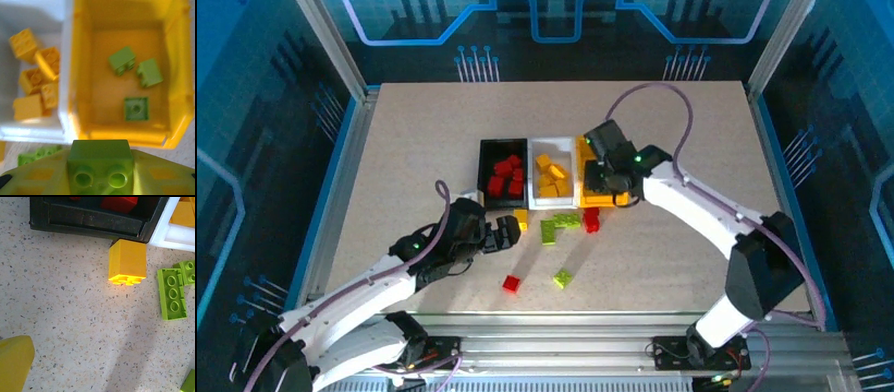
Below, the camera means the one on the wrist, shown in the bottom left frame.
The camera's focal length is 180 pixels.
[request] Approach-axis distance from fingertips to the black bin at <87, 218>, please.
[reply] 10.8 cm.
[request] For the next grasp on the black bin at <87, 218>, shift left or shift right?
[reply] Left.
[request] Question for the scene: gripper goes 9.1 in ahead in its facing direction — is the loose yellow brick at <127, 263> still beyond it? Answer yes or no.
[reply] No.
